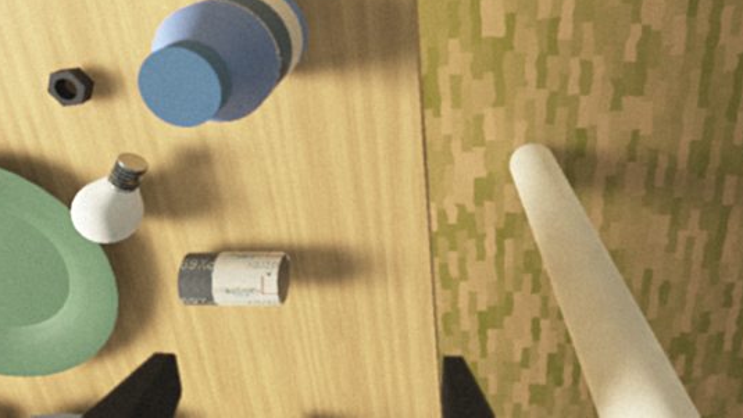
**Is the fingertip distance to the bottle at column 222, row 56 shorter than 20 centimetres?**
yep

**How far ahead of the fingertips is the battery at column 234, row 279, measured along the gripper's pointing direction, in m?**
0.181 metres or so.

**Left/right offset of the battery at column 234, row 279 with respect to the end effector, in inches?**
That's 3.2 inches to the left.

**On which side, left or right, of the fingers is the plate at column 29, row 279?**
Going by the photo, left.

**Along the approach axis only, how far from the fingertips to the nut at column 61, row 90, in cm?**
Around 20.7 centimetres forward.

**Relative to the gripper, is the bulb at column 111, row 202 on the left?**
yep

